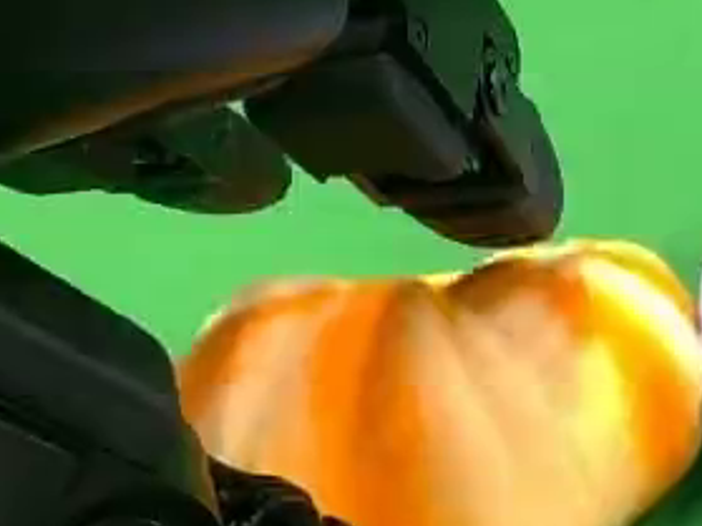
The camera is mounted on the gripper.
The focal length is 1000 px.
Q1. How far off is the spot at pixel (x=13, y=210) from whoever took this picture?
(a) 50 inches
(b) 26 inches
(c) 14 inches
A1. c

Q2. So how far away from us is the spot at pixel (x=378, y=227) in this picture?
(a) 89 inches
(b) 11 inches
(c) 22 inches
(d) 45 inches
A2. b

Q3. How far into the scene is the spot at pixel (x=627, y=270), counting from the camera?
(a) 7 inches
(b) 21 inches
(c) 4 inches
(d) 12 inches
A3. a

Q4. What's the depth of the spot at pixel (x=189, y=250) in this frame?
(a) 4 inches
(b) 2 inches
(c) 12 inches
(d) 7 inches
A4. c

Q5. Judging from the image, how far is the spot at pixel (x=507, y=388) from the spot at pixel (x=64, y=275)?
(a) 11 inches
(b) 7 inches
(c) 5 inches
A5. b

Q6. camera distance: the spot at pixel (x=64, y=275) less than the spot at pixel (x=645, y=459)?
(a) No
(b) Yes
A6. a

